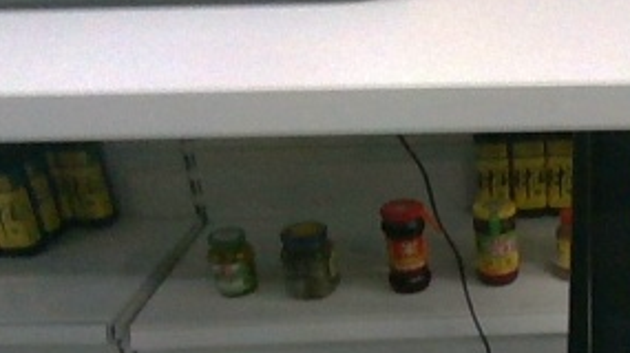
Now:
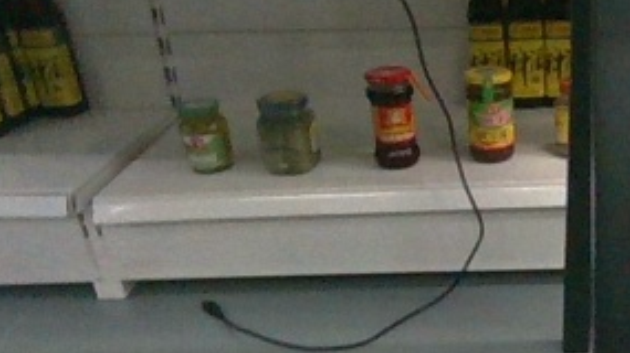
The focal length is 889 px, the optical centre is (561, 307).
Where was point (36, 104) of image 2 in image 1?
[70, 217]
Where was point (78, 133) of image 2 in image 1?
[110, 246]
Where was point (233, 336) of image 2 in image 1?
out of view
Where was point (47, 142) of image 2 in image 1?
[83, 259]
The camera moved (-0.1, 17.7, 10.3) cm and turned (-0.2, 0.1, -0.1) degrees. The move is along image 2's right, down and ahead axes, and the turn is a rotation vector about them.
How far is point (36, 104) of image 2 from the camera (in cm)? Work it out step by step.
In image 1: (70, 217)
Lens distortion: small
Corrected for the turn = (70, 217) rotated by (0.2, -0.1, 0.1) degrees = (68, 213)
Shift in y = 213 − 104 = 109 px
Pixels from centre = 213 − 307 = -94 px
Depth = (focal length × move down − pixels from centre × move ahead) ÷ shift = (889 × 17.7 − (-94) × 10.3) ÷ 109 = (15735.3 − (-968.2)) ÷ 109 = 16703.5 ÷ 109 = 153.2 cm
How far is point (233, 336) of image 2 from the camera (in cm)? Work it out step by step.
In image 1: out of view, so can't triangulate
Estimated depth ≈ 124.3 cm
